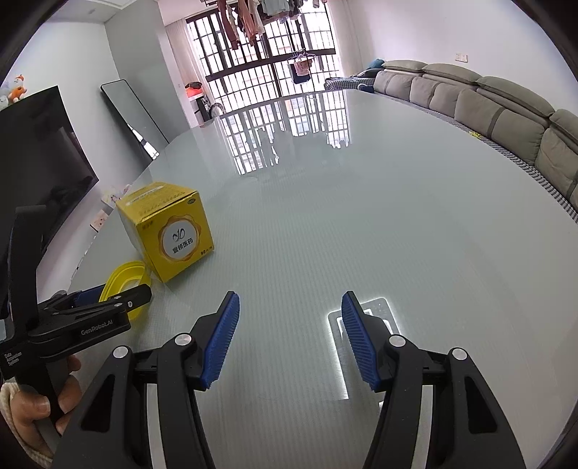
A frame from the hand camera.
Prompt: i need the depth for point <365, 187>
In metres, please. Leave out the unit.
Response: 0.232

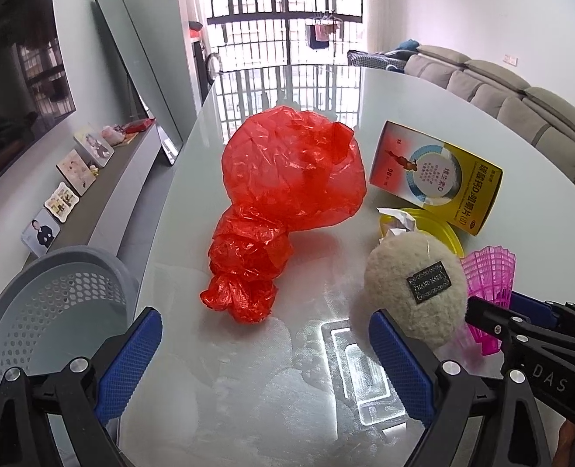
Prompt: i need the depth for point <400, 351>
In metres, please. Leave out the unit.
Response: 0.084

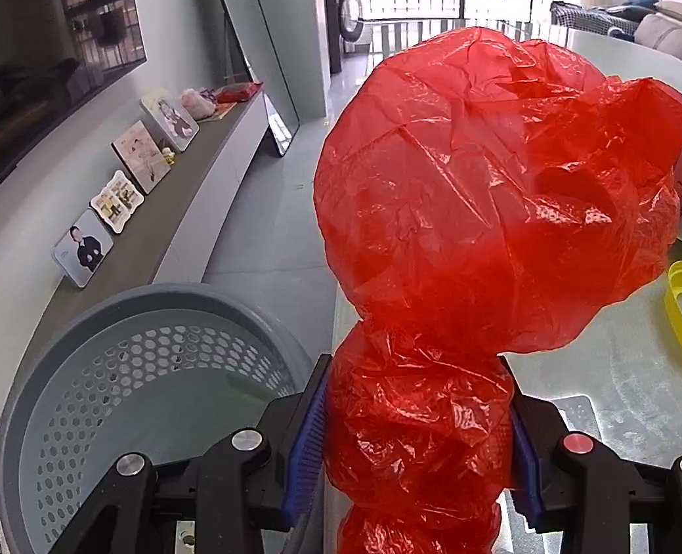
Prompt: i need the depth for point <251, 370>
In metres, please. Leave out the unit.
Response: 0.309

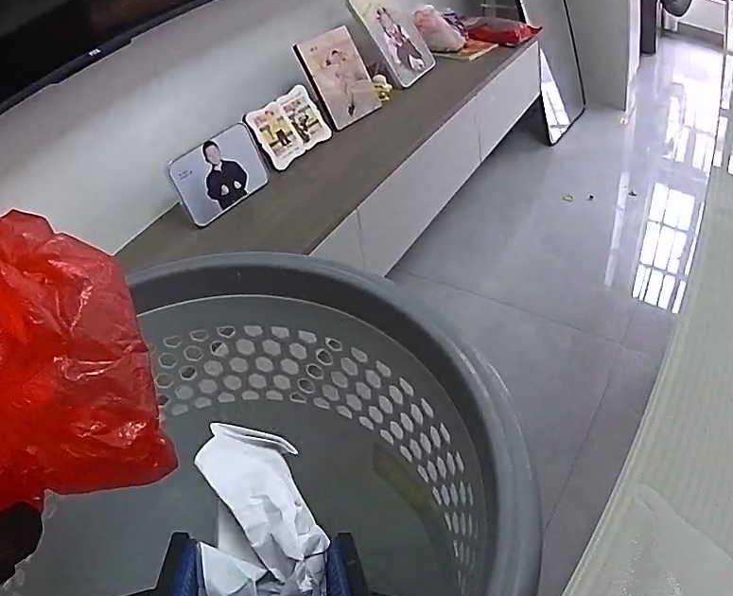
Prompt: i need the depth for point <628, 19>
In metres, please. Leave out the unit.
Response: 1.811

